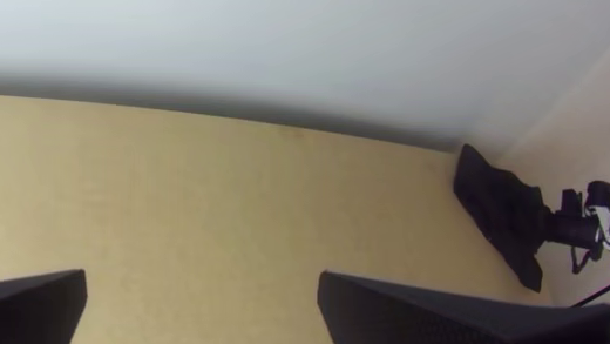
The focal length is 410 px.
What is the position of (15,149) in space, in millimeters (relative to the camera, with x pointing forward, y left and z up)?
(358, 310, 26)

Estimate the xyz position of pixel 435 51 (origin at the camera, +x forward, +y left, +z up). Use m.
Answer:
(0.726, -0.260, 0.225)

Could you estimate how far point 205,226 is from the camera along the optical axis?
1.428 ft

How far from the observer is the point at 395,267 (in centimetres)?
55.6

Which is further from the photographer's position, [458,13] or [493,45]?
[493,45]

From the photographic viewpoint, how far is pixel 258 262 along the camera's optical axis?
44.4 cm

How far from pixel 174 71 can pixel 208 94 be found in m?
0.081

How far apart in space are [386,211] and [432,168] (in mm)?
200

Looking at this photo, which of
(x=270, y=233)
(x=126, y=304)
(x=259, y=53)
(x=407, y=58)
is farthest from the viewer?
(x=407, y=58)

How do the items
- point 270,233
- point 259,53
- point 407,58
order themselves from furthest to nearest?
point 407,58 → point 259,53 → point 270,233

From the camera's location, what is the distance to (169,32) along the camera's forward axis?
52.6 cm

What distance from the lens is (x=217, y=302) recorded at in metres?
0.392

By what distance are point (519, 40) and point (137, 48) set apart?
765 mm

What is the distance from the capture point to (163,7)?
1.607 feet

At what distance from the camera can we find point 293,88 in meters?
0.701

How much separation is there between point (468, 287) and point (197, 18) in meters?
0.592

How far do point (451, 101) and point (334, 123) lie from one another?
0.294m

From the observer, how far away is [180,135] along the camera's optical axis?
49.0 cm

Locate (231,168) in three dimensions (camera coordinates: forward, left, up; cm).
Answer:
(50.3, 9.2, 0.4)

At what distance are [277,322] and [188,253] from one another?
122mm

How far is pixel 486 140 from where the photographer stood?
3.631ft

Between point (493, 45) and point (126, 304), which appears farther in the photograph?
point (493, 45)
